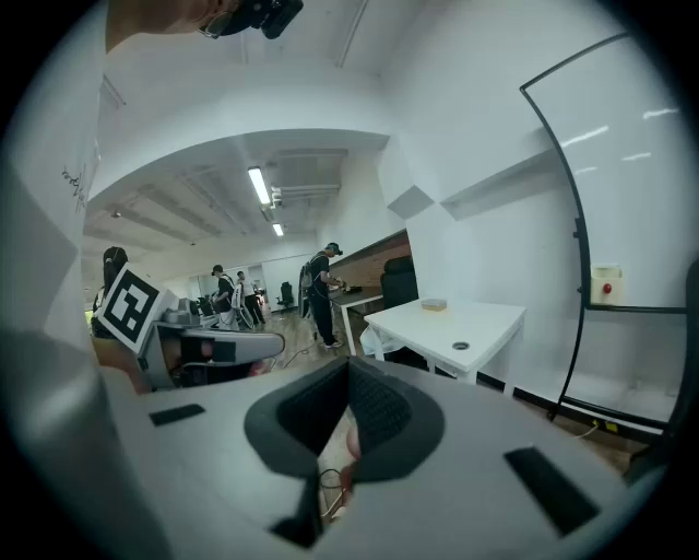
1. Say the depth of the surface at [386, 257].
~2.28 metres
2. Say the depth of the surface at [463, 299].
~1.09 metres
3. Say the depth of the surface at [249, 178].
~2.76 metres
4. Say the depth of the surface at [249, 241].
~5.24 metres
5. Say the depth of the surface at [412, 231].
~1.38 metres
